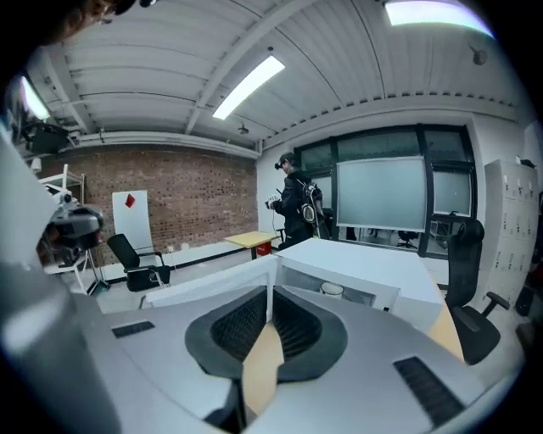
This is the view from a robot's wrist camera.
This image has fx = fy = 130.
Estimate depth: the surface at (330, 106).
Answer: The distance from the camera to the surface at (330, 106) is 1.77 m.
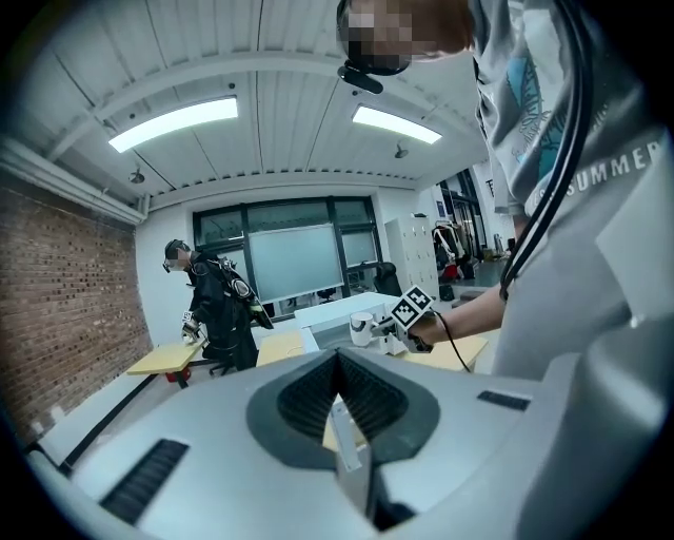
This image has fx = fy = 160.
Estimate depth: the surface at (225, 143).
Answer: The distance from the camera to the surface at (225, 143) is 1.47 m.
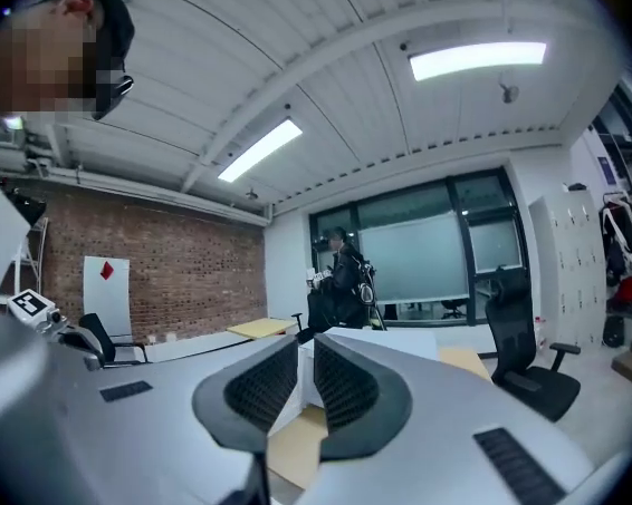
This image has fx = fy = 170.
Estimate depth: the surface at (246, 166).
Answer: The distance from the camera to the surface at (246, 166) is 1.78 m.
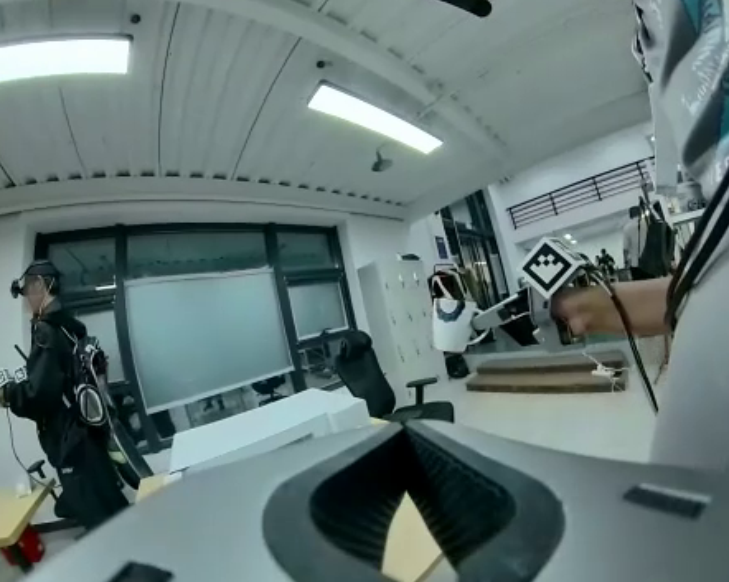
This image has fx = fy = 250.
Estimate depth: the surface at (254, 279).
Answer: The distance from the camera to the surface at (254, 279) is 3.05 m.
